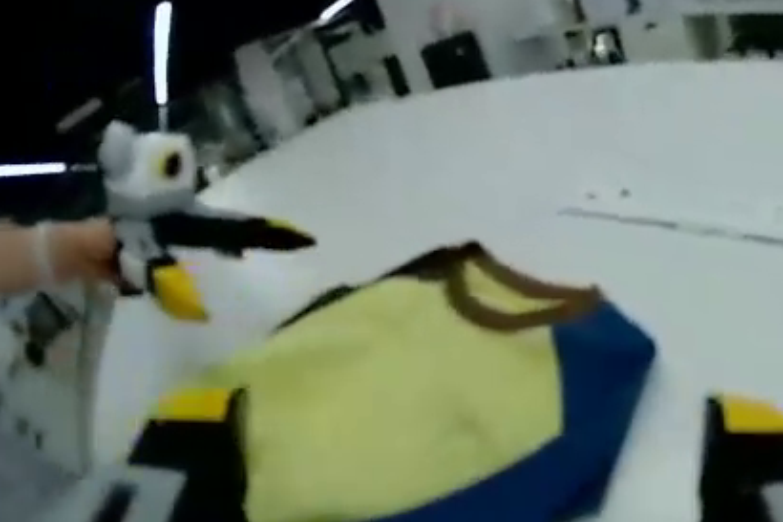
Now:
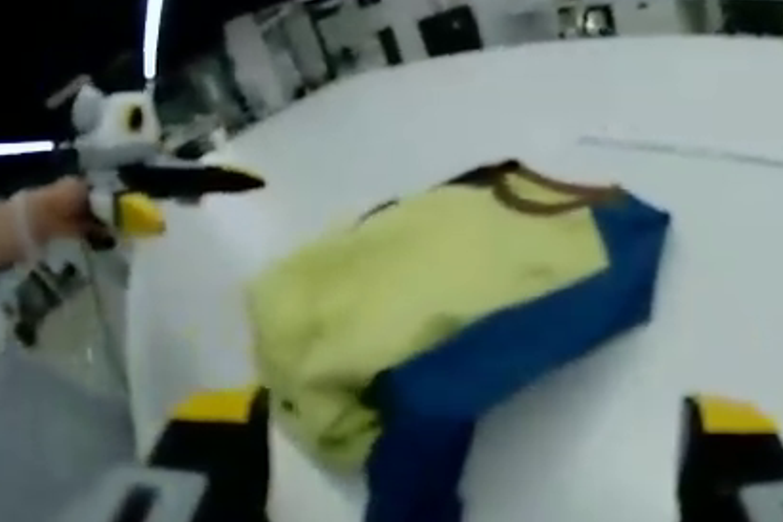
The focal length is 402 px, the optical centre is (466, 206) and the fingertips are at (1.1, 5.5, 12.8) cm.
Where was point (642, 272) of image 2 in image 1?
[612, 434]
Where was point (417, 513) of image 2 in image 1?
out of view
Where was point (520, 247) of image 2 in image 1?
[473, 380]
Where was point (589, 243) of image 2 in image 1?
[549, 385]
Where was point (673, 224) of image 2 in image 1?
[661, 352]
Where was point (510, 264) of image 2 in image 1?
[460, 406]
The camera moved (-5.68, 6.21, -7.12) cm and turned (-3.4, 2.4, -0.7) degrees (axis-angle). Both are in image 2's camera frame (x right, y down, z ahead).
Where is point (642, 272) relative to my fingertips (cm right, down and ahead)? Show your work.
Same point in image 1: (612, 434)
Lens distortion: too large to triangulate
Depth by eye: about 22.9 cm
Right of the camera: about 10.9 cm
Down from the camera: about 4.1 cm
From the fingertips = (right, down, depth) - fingertips = (10.9, 4.1, 22.9) - (1.1, 5.5, 12.8) = (9.8, -1.4, 10.1) cm
Between the fingers? no
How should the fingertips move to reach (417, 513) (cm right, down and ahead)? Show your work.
Same point in image 1: out of view, so can't triangulate
Depth by eye: about 14.5 cm
Right of the camera: about -2.3 cm
Down from the camera: about 14.2 cm
From the fingertips = (right, down, depth) - fingertips = (-2.3, 14.2, 14.5) - (1.1, 5.5, 12.8) = (-3.4, 8.7, 1.7) cm
Between the fingers? no
